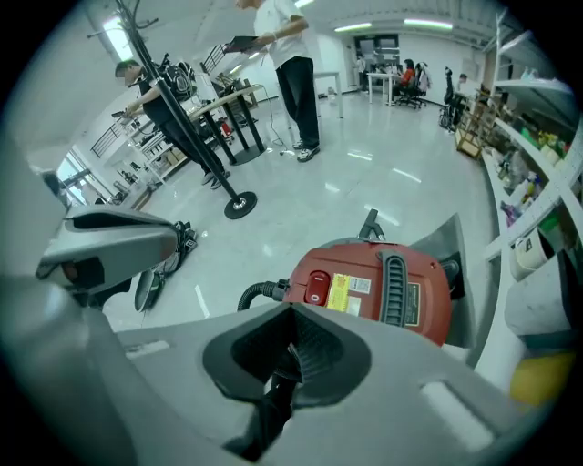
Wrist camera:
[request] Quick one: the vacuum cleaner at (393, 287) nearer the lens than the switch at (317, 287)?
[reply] yes
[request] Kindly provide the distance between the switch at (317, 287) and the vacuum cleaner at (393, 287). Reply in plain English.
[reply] Between the switch at (317, 287) and the vacuum cleaner at (393, 287), the distance is 104 millimeters.
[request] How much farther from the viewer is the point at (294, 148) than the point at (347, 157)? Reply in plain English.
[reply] Along the viewing axis, the point at (294, 148) lies beyond the point at (347, 157) by 310 millimeters.
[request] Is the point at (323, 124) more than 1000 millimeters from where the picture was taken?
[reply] yes
